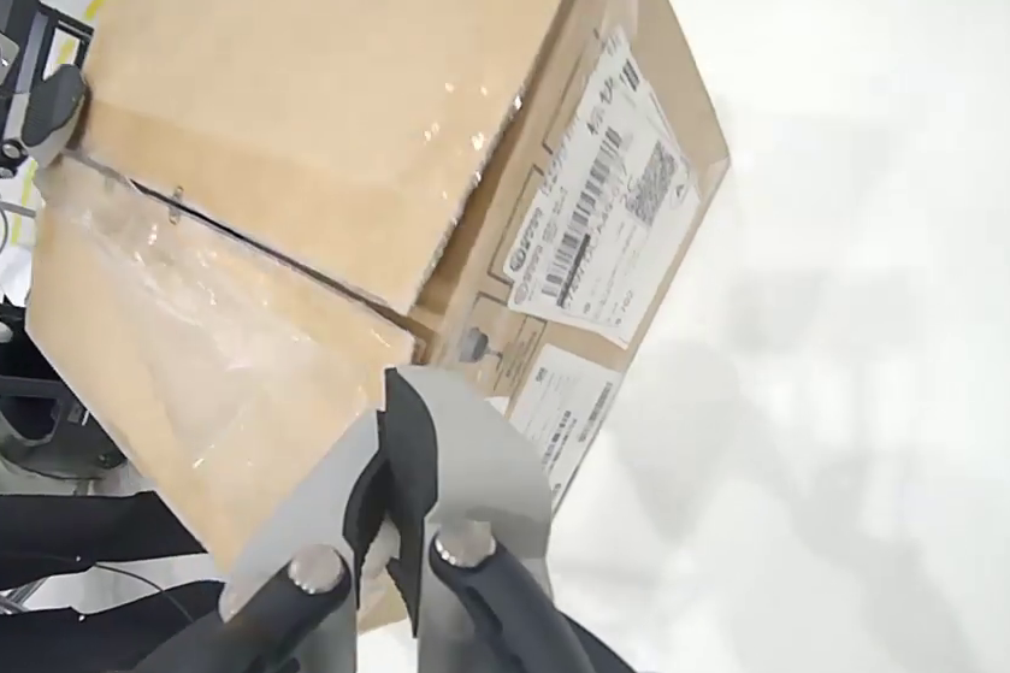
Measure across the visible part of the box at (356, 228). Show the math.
Real size: about 39.0 cm
Endpoints: (34, 279), (725, 171)
Size in the image = sqrt((725 - 34)^2 + (279 - 171)^2) = 699 px
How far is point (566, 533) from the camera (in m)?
0.312
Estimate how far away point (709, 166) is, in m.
0.259
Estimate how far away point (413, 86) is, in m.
0.176
